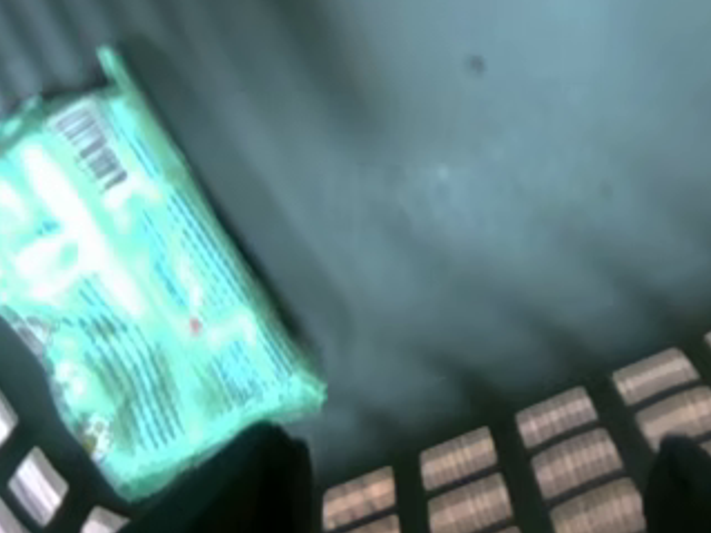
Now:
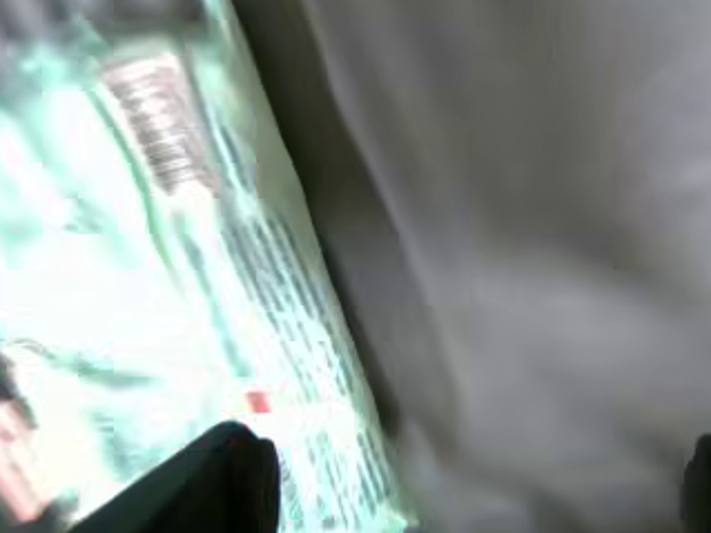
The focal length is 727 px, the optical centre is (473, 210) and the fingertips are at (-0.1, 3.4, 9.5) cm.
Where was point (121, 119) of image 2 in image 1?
[63, 148]
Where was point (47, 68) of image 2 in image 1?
[7, 126]
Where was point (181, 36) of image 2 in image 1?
[97, 92]
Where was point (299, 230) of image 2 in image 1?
[191, 204]
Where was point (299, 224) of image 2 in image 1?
[191, 199]
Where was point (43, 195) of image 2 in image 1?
[22, 213]
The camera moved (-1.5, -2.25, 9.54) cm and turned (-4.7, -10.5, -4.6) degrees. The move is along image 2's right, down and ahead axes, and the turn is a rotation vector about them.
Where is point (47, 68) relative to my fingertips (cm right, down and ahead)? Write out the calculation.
In image 1: (7, 126)
Lens distortion: small
With the camera's turn undone = (7, 126) rotated by (4.7, 10.5, 4.6) degrees = (181, 46)
Disparity in x = 181 - 47 = 134 px
Pixels from centre = 181 - 473 = -292 px
Depth = (focal length * move right - pixels from centre * move ahead) / disparity = (727 * (-1.5) - (-292) * 9.54) / 134 = (-1090.5 - (-2785.68)) / 134 = 1695.18 / 134 = 12.7 cm
Right of the camera = (x - centre x) * depth / focal length = (47 - 473) * 12.7 / 727 = -7.4 cm
Down from the camera = (y - centre y) * depth / focal length = (68 - 210) * 12.7 / 727 = -2.5 cm
Offset = (right, down, depth) - fingertips = (-7.4, -2.5, 12.7) - (-0.1, 3.4, 9.5) = (-7.3, -5.9, 3.2) cm
Between the fingers? no
